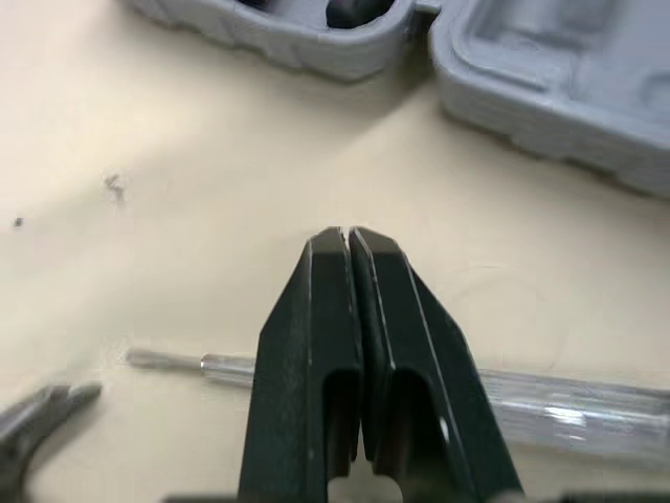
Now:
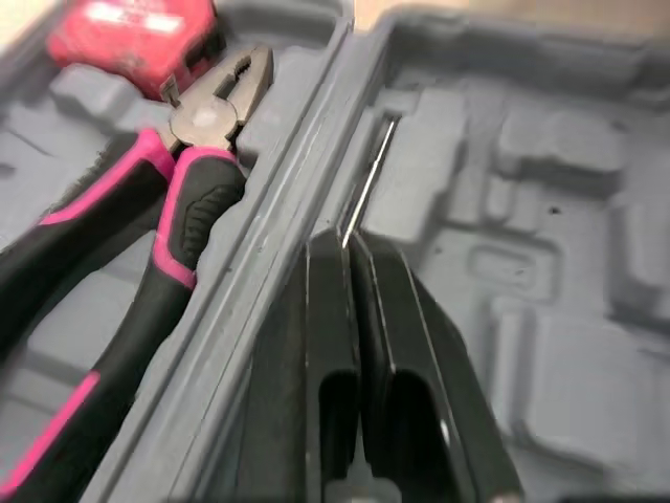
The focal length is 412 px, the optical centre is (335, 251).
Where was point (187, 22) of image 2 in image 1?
out of view
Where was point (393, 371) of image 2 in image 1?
on the gripper
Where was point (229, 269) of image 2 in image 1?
out of view
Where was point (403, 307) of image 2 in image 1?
on the gripper
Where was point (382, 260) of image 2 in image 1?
on the gripper
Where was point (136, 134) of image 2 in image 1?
out of view
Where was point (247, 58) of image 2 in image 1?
out of view
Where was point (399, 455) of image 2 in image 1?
on the gripper
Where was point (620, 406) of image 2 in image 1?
out of view
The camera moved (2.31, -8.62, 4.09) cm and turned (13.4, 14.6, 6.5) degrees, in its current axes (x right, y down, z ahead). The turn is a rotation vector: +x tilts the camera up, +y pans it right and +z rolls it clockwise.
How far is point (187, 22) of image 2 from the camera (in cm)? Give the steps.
Match in image 1: out of view, so can't triangulate
Depth ~ 14.3 cm
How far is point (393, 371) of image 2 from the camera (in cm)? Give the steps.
Match in image 1: it moves with the camera, so can't triangulate
Depth ~ 5.8 cm
